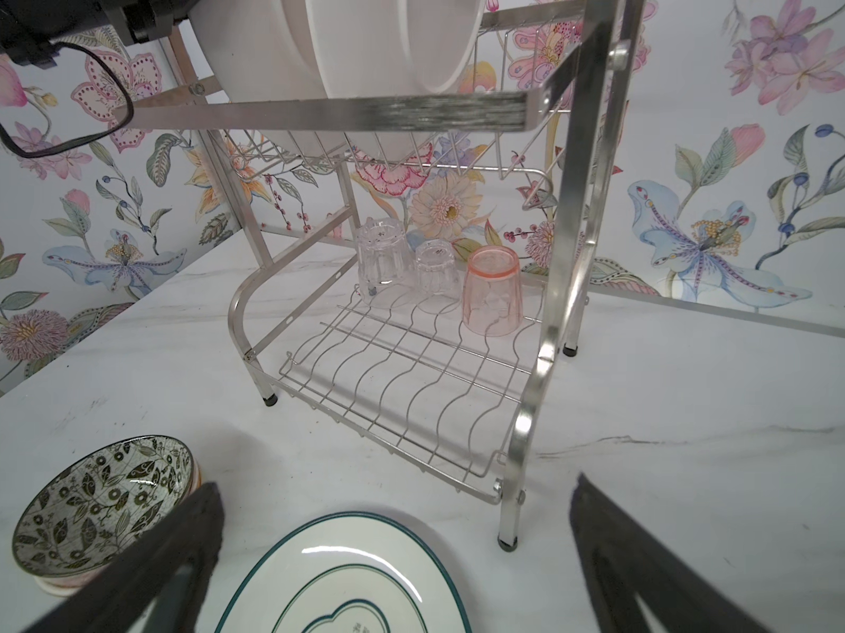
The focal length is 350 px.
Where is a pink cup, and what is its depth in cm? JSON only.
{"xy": [495, 290], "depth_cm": 38.2}
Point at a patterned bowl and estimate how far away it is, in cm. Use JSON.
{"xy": [101, 494], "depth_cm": 32.2}
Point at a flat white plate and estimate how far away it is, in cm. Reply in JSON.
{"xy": [338, 575], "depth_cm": 30.6}
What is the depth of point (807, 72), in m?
0.345
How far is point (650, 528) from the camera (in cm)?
29.9
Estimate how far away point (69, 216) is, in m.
0.626
